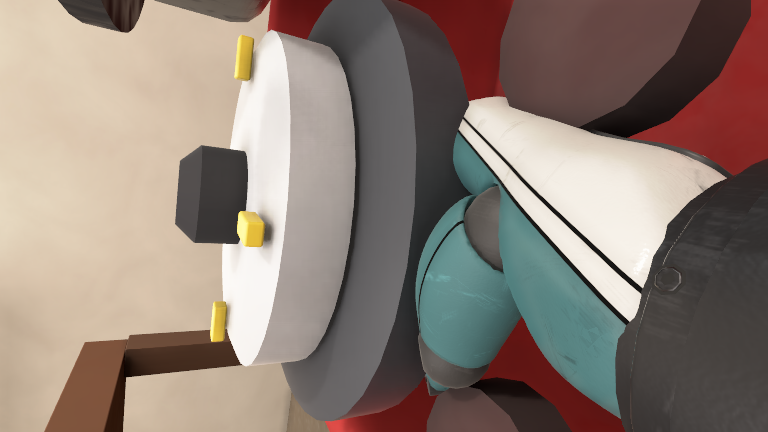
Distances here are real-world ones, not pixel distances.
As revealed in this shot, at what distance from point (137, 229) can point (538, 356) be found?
1629 millimetres

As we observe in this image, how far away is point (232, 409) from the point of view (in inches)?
74.19

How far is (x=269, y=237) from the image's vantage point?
0.125 metres

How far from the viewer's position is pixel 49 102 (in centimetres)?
134.9

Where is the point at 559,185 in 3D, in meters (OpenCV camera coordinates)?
(0.032, -0.006, 0.071)

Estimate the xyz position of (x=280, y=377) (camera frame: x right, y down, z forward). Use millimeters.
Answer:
(-521, 813, 1963)

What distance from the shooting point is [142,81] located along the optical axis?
1454mm

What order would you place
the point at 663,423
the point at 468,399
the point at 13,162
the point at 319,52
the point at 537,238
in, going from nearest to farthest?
1. the point at 663,423
2. the point at 537,238
3. the point at 468,399
4. the point at 319,52
5. the point at 13,162

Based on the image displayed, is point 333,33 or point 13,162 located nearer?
point 333,33

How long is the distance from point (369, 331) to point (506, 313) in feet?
0.159

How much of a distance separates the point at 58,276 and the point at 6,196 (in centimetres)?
32.7

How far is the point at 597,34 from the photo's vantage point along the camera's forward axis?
8.6 centimetres

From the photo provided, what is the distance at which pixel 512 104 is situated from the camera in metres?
0.112

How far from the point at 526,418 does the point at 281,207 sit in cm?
9.3

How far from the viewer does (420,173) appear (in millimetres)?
113

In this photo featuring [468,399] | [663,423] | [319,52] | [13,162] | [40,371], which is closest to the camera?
[663,423]

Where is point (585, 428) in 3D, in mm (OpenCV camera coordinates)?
(141, 149, 274)

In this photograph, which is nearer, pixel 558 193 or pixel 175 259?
pixel 558 193

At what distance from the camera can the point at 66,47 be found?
4.393ft

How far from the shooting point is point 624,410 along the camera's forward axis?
0.056 meters

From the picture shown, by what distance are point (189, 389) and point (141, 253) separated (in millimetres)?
674

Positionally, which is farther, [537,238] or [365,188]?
[365,188]

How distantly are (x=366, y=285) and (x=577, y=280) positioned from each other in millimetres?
75
